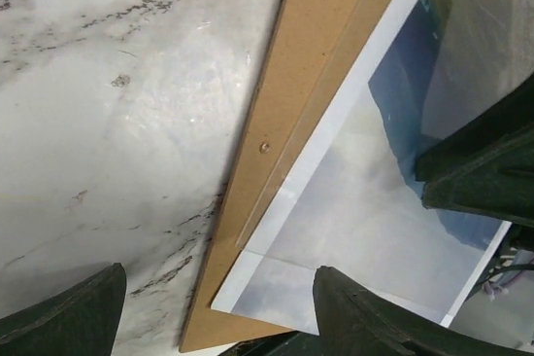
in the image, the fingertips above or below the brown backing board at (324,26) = Below.
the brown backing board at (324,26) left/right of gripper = Right.
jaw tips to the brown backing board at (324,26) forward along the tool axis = 8.3 centimetres.
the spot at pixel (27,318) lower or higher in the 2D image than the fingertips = Lower.
